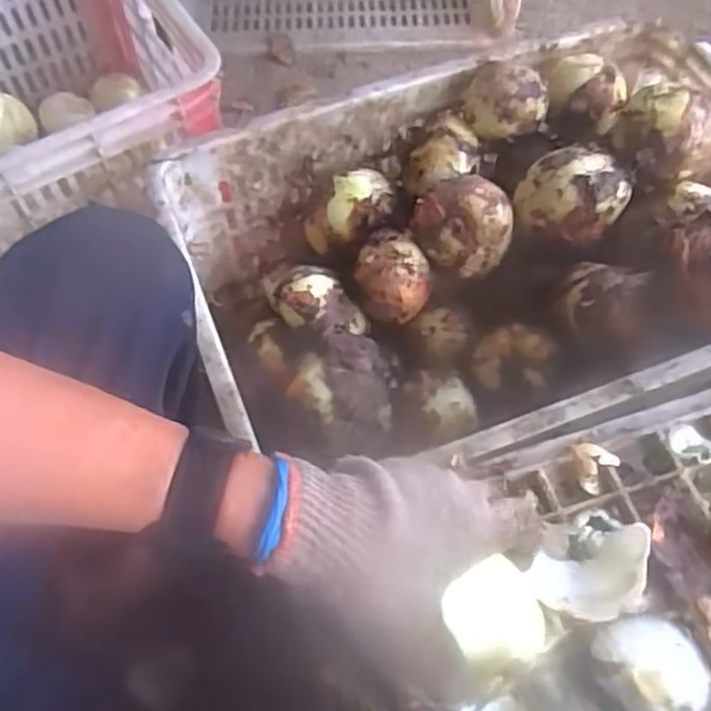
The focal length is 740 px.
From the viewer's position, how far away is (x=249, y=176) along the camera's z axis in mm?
679

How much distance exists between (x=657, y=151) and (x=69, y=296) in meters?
0.463

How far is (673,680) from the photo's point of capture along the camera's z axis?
400 millimetres

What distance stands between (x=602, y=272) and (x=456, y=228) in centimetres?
12.2

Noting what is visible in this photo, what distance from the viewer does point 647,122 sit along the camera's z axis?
1.964 feet

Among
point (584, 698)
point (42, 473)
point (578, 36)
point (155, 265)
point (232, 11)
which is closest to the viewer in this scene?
point (42, 473)

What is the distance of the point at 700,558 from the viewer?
43.8 centimetres

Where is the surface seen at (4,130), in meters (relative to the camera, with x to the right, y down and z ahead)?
(-0.390, -0.250, 0.832)

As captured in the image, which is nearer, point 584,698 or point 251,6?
point 584,698

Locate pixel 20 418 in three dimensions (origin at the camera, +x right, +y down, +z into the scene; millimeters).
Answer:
(-131, 25, 290)

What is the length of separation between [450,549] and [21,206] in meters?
0.508

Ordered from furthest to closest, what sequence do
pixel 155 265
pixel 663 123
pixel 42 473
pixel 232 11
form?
pixel 232 11, pixel 663 123, pixel 155 265, pixel 42 473

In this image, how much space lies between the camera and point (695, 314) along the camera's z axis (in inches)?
21.50

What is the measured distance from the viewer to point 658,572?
0.434 meters

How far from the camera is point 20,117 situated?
2.827 feet

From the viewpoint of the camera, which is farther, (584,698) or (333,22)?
(333,22)

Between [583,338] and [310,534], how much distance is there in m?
0.358

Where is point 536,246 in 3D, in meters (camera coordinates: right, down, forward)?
(0.158, -0.094, 0.647)

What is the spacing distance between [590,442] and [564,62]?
38.2 cm

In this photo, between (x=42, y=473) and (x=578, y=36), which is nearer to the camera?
(x=42, y=473)

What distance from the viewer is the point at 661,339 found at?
0.564 metres

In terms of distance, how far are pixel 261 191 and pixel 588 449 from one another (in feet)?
1.272

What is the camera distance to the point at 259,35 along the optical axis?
1.110m
